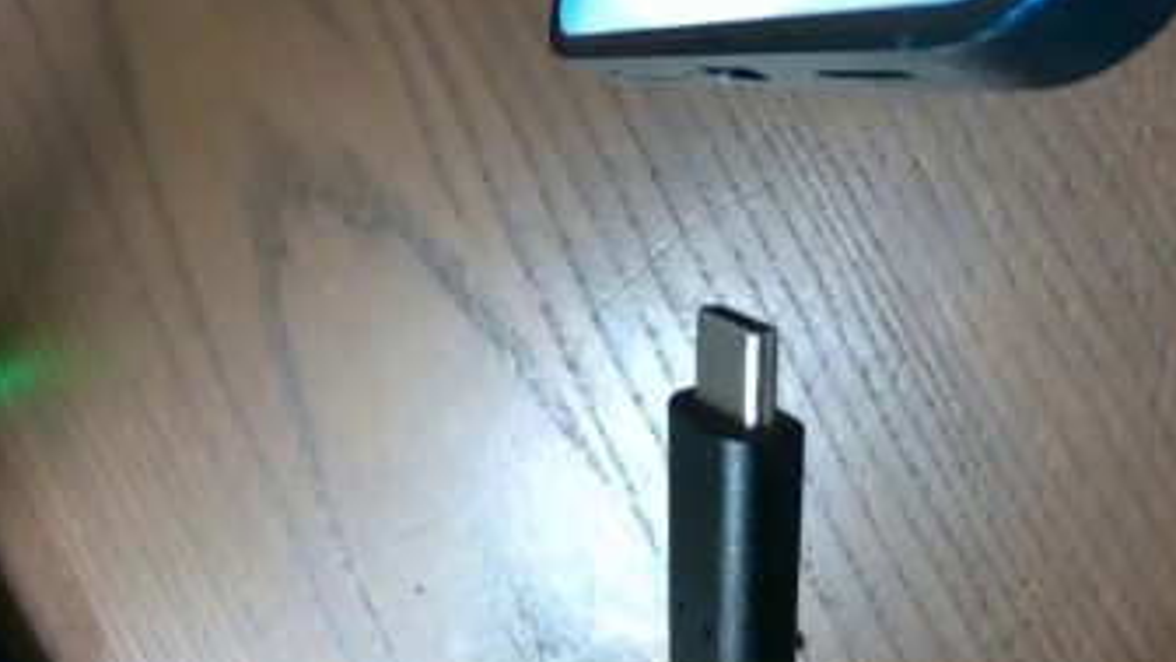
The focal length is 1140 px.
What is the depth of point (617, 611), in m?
0.227
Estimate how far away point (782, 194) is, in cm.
19.6
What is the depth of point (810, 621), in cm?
20.8
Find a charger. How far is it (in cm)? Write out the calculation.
Position in the image: (733, 537)
Edge pixels: (671, 513), (800, 516)
Span in pixels = sqrt((800 - 671)**2 + (516 - 513)**2) = 129 px
Actual span ~ 1.0 cm
Depth = focal length * actual span / span in pixels = 1140 * 1.0 / 129 = 8.8 cm
